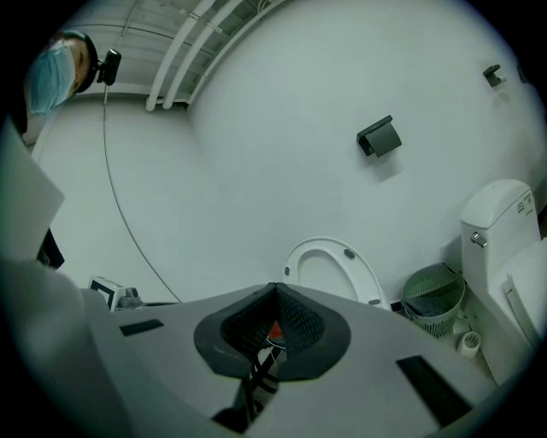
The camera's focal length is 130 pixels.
### What is the depth value of point (218, 167)? No need to be exact. Spell it out.
one hundred seven centimetres

### Identify whichever of point (313, 138) and point (290, 195) lies farther from the camera.
point (290, 195)

### How far off is point (267, 230) from whoever took this picture? No need to be exact. Spell it out.
ninety-seven centimetres

### Is point (330, 281) at a shallower depth than point (295, 198)? Yes or no?
yes

